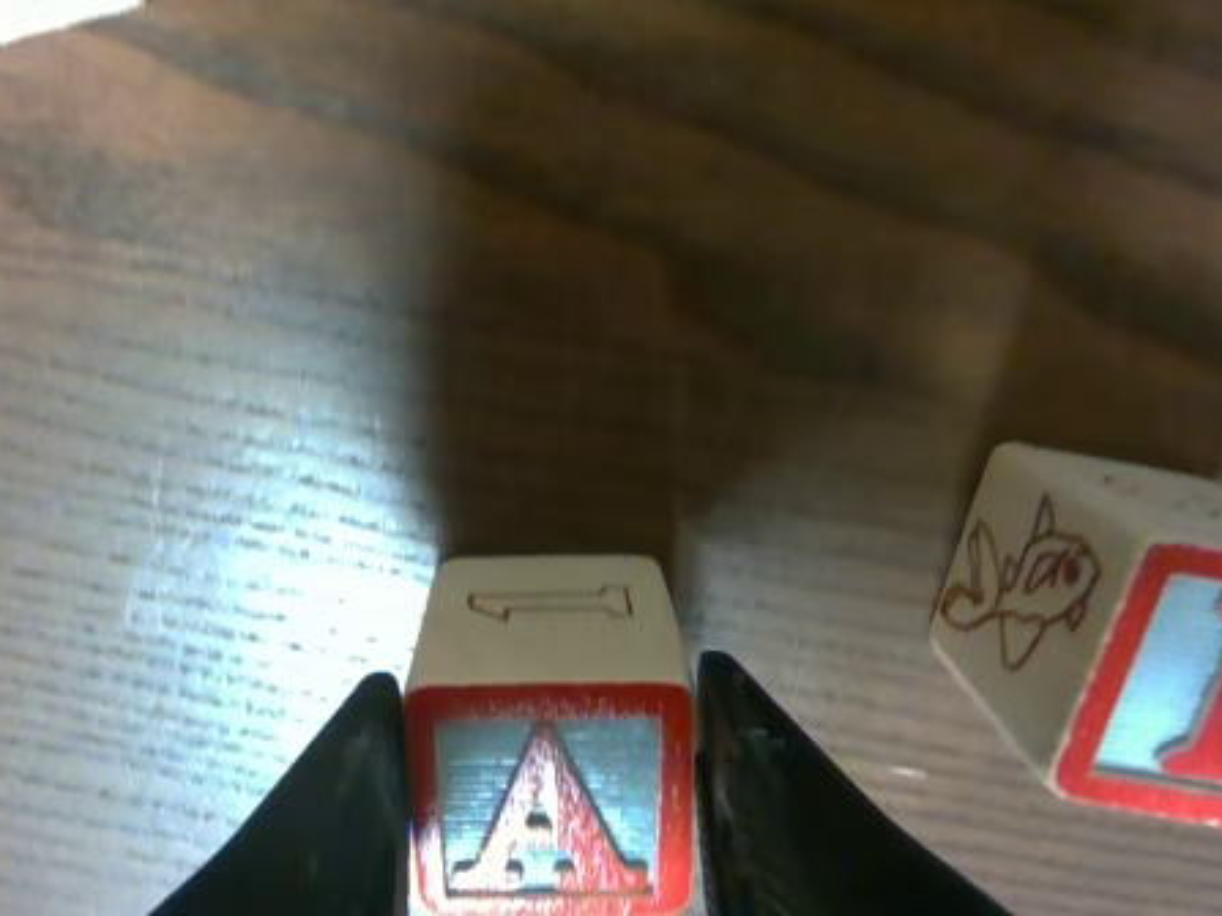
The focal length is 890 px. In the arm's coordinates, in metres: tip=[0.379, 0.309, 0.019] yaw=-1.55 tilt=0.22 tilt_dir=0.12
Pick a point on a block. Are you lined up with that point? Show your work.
Block: at (550, 698)
Going straight down, the gripper lands at: (525, 746)
Gap right in the image ≈ 0.002 m
Gap up in the image ≈ 0.010 m
Image right, in the arm's axes = (cos(yaw), sin(yaw)) = (cos(-1.55), sin(-1.55)) = (0.021, -1.000)
Image up, in the arm's axes = (-sin(yaw), cos(yaw)) = (1.000, 0.021)
Move = gap right × image right + gap up × image up = 0.002 × (0.021, -1.000) + 0.010 × (1.000, 0.021) = (0.010, -0.002) m
New position = tip + move = (0.379, 0.309) + (0.010, -0.002) = (0.389, 0.307) m
Distance to move = √(0.010² + (-0.002)²) = 0.010 m
Lined up (within 0.02 m)? 0.010 < 0.02, so yes
